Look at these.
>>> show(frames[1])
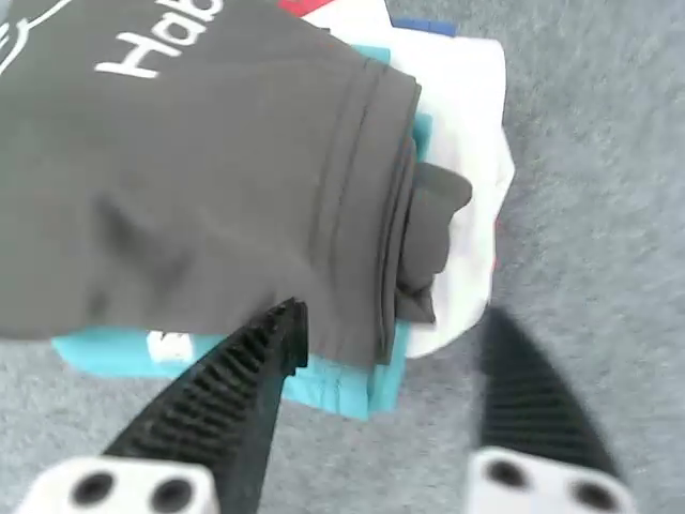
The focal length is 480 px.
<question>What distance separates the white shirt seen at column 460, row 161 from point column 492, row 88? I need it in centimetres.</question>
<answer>3.1</answer>
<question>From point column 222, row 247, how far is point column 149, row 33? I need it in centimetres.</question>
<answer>8.4</answer>
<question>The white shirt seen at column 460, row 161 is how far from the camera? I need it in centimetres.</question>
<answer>19.8</answer>
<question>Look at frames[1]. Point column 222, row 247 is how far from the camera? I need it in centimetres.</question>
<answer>18.3</answer>
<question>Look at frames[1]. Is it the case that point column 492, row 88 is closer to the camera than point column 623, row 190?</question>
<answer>Yes</answer>
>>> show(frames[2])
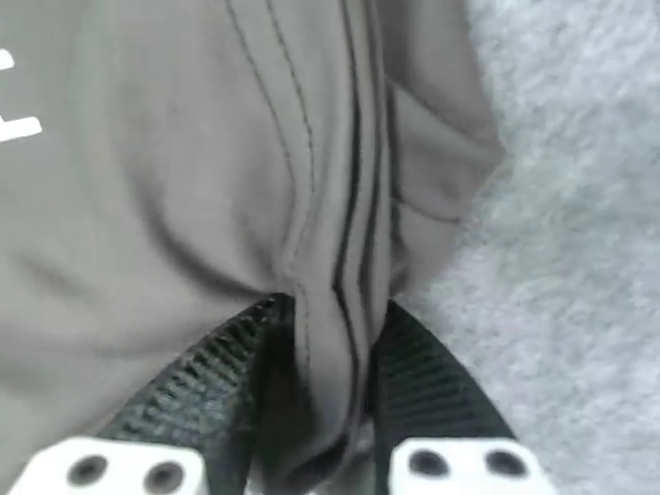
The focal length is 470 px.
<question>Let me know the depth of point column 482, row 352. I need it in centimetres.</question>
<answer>12.5</answer>
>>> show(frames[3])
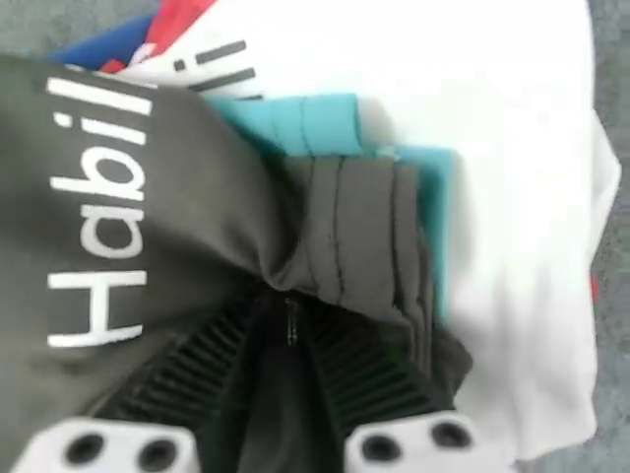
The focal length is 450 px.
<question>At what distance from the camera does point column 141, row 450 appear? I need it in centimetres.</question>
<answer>7.2</answer>
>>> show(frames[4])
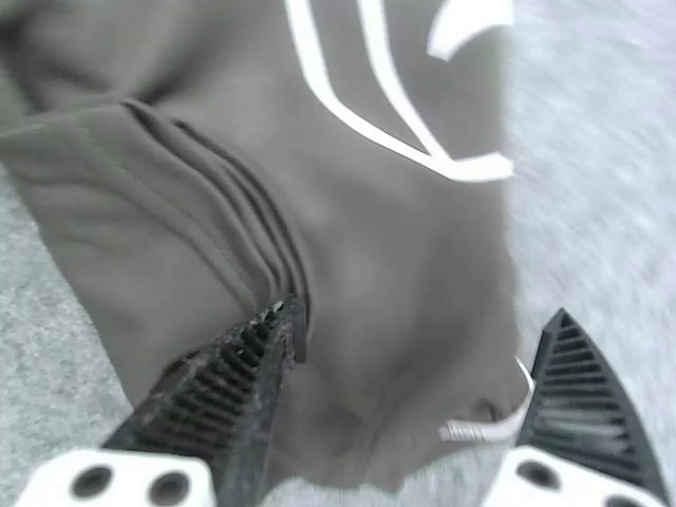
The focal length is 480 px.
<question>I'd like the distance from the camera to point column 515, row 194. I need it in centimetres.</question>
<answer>16.8</answer>
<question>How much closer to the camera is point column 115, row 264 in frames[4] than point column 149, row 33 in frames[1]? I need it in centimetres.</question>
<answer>3.4</answer>
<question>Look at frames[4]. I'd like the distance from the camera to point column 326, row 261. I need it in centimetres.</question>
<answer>14.3</answer>
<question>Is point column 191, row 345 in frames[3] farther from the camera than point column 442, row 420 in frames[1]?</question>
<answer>No</answer>
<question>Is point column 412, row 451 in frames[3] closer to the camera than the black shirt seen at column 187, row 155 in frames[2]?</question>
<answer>Yes</answer>
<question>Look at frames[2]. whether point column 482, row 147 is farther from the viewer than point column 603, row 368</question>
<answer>No</answer>
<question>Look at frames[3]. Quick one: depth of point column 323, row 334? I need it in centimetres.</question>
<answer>10.5</answer>
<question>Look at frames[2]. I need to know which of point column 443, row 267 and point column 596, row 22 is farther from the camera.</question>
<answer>point column 443, row 267</answer>
